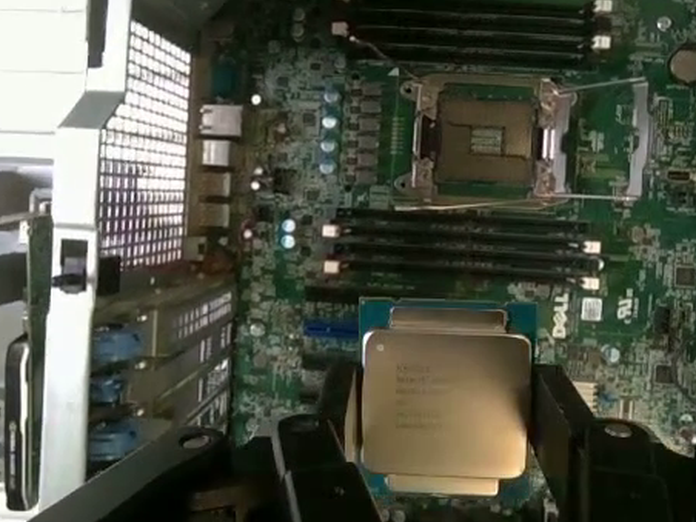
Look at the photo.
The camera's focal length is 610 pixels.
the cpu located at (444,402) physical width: 0.039 m
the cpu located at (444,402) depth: 0.141 m
